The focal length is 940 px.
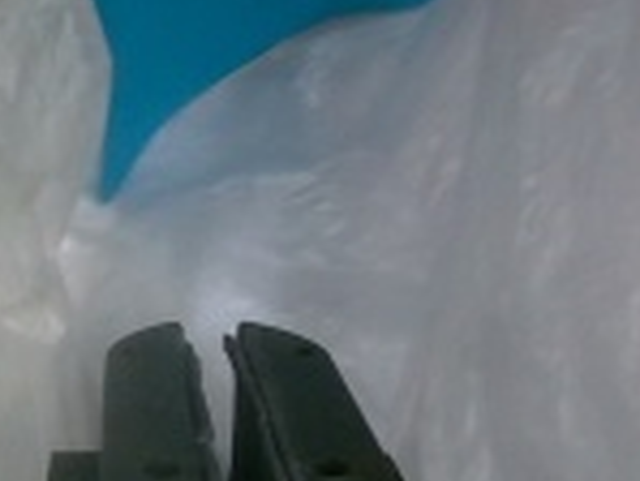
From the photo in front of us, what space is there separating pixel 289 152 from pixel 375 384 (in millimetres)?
32

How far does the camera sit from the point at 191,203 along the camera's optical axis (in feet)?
0.376

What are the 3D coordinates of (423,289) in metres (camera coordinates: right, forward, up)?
(0.012, 0.119, -0.006)

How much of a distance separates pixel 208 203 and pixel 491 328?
0.037 metres

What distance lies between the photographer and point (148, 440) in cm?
7.9

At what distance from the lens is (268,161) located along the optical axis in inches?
4.76

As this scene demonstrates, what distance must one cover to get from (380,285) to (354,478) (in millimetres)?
46

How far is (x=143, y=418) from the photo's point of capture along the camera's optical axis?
0.082 metres

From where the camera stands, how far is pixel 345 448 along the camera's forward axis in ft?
0.254

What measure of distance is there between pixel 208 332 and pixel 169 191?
0.020 metres

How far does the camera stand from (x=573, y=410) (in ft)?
0.369

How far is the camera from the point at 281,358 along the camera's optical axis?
0.092 m

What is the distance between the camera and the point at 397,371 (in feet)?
0.367

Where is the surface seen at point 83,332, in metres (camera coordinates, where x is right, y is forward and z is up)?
(-0.026, 0.101, -0.010)

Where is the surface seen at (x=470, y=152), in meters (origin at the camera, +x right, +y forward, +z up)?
(0.019, 0.133, 0.011)

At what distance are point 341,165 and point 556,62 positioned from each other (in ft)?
0.132

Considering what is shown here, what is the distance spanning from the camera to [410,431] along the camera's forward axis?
108 mm
